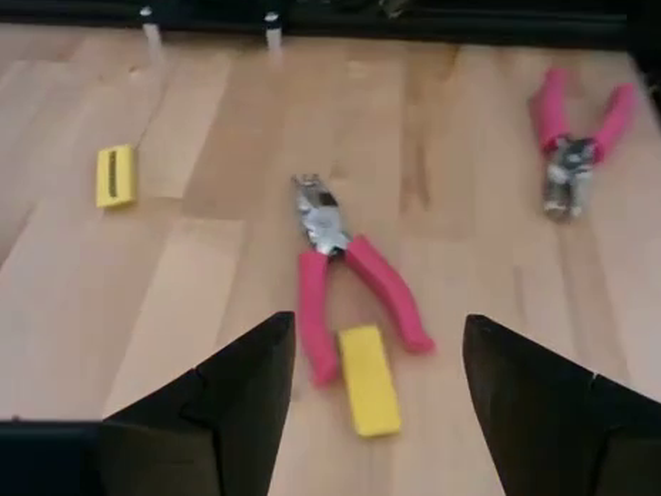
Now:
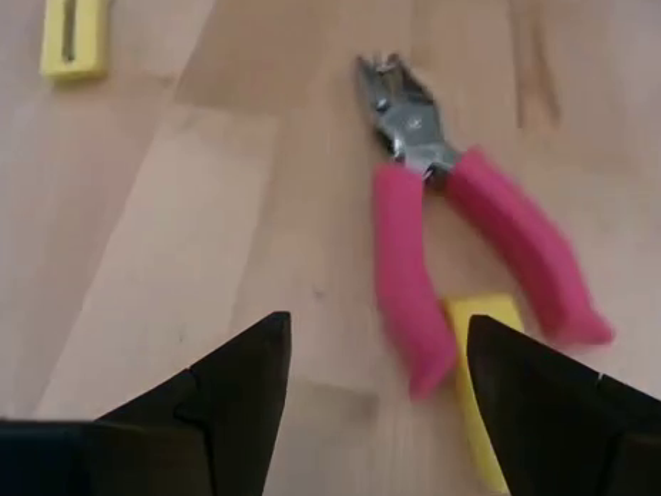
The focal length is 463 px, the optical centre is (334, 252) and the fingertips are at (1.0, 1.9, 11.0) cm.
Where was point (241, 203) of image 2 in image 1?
[220, 278]
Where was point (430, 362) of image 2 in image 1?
[323, 365]
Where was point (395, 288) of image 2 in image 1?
[306, 325]
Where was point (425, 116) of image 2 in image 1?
[332, 215]
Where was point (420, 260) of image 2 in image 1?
[321, 307]
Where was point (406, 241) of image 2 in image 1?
[313, 297]
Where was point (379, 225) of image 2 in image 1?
[299, 288]
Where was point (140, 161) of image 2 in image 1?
[159, 257]
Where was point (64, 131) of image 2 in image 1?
[113, 241]
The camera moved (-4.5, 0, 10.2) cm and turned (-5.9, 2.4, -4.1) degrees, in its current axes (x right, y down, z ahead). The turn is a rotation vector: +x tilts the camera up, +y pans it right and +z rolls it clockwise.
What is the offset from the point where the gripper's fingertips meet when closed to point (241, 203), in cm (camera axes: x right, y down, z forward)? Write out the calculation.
In image 1: (220, 278)
Lens distortion: small
Without the rotation = (220, 278) rotated by (5.9, -2.4, 4.1) degrees = (199, 221)
Parallax in x = 199 - 241 = -42 px
Pixels from centre = 199 - 334 = -135 px
Depth = (focal length * move right - pixels from centre * move ahead) / parallax = (463 * (-4.5) - (-135) * 10.2) / (-42) = (-2083.5 - (-1377)) / (-42) = -706.5 / (-42) = 16.8 cm
Right of the camera = (x - centre x) * depth / focal length = (241 - 334) * 16.8 / 463 = -3.4 cm
Down from the camera = (y - centre y) * depth / focal length = (203 - 252) * 16.8 / 463 = -1.8 cm
From the fingertips = (right, down, depth) - fingertips = (-3.4, -1.8, 16.8) - (1.0, 1.9, 11.0) = (-4.4, -3.7, 5.8) cm
Between the fingers? no
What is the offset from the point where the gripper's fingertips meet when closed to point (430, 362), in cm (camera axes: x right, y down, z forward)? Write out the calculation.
In image 1: (323, 365)
Lens distortion: small
Without the rotation = (323, 365) rotated by (5.9, -2.4, 4.1) degrees = (298, 314)
Parallax in x = 298 - 430 = -132 px
Pixels from centre = 298 - 334 = -36 px
Depth = (focal length * move right - pixels from centre * move ahead) / parallax = (463 * (-4.5) - (-36) * 10.2) / (-132) = (-2083.5 - (-367.2)) / (-132) = -1716.3 / (-132) = 13.0 cm
Right of the camera = (x - centre x) * depth / focal length = (430 - 334) * 13.0 / 463 = 2.7 cm
Down from the camera = (y - centre y) * depth / focal length = (362 - 252) * 13.0 / 463 = 3.1 cm
From the fingertips = (right, down, depth) - fingertips = (2.7, 3.1, 13.0) - (1.0, 1.9, 11.0) = (1.7, 1.2, 2.0) cm
Between the fingers? no
